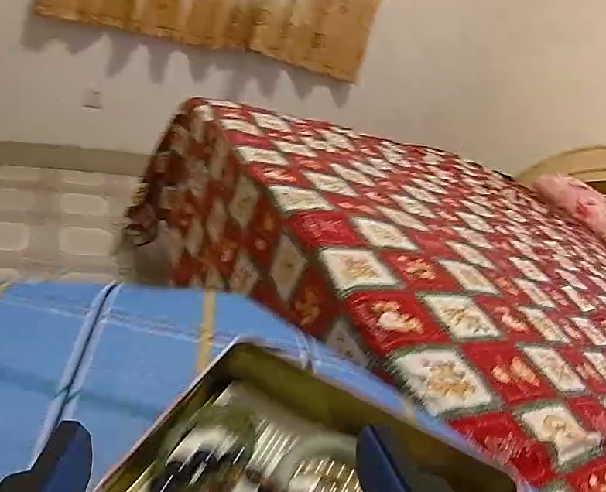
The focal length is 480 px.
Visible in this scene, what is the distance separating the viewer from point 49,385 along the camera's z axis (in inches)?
9.58

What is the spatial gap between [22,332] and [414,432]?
257 mm

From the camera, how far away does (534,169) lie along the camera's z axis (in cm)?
237.2

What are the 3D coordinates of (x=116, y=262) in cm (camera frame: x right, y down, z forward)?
(-59.9, 4.7, 145.5)

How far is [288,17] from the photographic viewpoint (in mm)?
1956

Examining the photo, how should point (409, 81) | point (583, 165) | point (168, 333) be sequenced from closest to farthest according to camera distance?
point (168, 333)
point (583, 165)
point (409, 81)

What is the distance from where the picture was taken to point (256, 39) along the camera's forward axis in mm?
1898

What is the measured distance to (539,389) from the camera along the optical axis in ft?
1.487

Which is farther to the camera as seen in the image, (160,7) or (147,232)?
(160,7)

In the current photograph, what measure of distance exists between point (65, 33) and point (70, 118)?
1.287 ft

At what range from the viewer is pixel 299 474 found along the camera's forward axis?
24.2cm

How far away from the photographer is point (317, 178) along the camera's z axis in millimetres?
844

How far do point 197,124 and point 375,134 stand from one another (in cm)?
157.4

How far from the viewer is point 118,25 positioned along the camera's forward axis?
1.698 meters

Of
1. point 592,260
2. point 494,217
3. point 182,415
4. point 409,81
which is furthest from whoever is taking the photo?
point 409,81

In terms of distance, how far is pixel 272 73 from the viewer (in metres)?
2.155

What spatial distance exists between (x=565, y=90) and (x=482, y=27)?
1.890 ft

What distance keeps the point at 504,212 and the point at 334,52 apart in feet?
4.020

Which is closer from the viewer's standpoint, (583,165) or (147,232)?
(147,232)

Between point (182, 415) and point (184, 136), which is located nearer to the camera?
point (182, 415)

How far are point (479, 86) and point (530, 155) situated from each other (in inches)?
19.95

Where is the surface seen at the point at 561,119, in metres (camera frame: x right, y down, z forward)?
(1.401, -0.703, 2.229)

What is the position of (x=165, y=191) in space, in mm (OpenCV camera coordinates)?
(-388, -161, 1317)
